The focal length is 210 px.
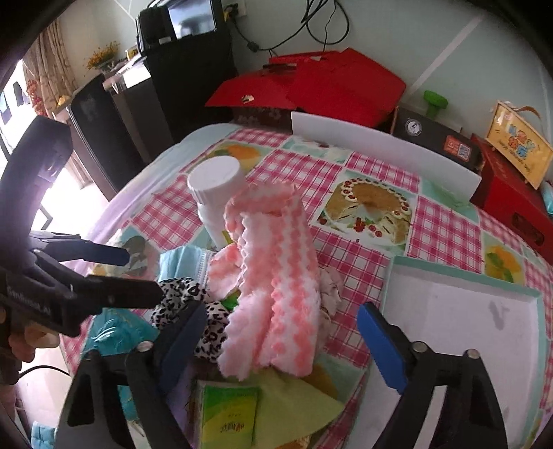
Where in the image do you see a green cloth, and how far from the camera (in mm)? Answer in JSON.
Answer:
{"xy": [294, 401], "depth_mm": 123}

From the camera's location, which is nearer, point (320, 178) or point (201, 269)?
point (201, 269)

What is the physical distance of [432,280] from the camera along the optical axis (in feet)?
0.615

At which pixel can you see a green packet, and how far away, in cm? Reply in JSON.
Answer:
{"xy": [228, 418], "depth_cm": 11.2}

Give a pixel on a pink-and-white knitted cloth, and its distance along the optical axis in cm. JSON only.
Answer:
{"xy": [277, 276], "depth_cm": 15.3}

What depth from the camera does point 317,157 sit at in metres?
0.326

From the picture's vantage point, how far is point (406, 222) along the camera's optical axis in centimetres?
24.2

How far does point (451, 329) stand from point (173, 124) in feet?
2.534

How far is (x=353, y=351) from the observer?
16.8 cm

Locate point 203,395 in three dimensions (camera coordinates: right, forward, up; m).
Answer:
(-0.054, 0.114, -0.106)

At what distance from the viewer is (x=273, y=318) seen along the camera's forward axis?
130mm

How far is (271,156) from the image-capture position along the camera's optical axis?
0.336 m

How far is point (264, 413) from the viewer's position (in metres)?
0.129

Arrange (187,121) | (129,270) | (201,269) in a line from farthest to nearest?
(187,121)
(129,270)
(201,269)

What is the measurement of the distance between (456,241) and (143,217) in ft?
1.516

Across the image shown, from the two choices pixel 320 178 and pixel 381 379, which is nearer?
pixel 381 379

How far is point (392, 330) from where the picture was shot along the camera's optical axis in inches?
3.09

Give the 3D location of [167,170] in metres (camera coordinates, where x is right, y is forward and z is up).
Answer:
(-0.219, 0.355, 0.142)

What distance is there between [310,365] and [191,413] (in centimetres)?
9.8

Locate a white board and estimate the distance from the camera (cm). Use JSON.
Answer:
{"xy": [380, 149], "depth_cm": 33.8}

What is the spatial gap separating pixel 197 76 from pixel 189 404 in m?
0.752
